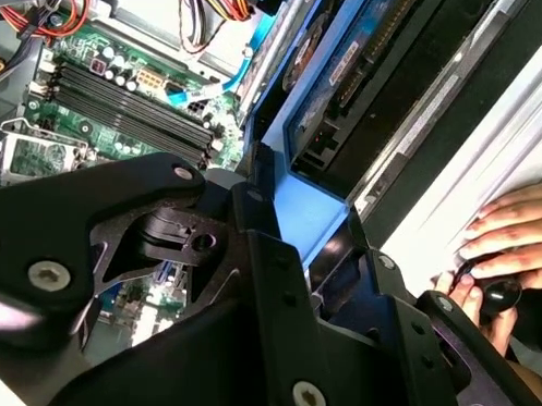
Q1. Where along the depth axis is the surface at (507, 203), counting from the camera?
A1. around 422 millimeters

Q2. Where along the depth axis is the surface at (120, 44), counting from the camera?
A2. around 335 millimeters

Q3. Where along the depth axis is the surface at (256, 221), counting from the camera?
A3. around 106 millimeters

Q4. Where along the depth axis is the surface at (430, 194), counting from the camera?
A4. around 429 millimeters

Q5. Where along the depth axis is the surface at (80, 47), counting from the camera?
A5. around 336 millimeters

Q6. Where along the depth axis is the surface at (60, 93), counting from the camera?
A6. around 346 millimeters

